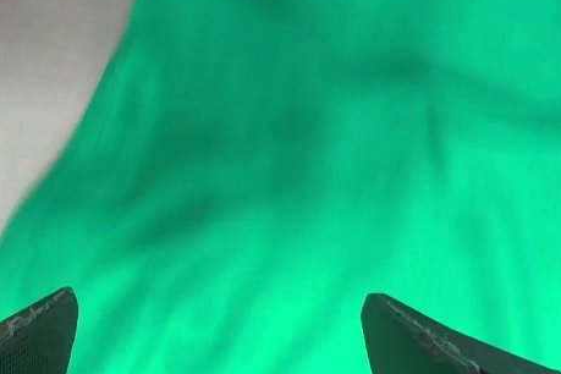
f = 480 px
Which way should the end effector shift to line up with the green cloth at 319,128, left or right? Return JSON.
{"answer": "right"}
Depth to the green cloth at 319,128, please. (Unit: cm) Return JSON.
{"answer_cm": 17.2}
